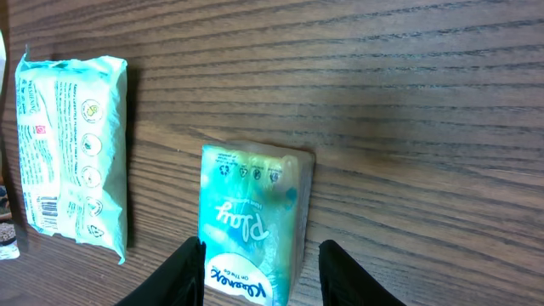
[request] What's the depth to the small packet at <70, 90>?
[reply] 153 mm
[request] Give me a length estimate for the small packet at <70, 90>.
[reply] 115 mm
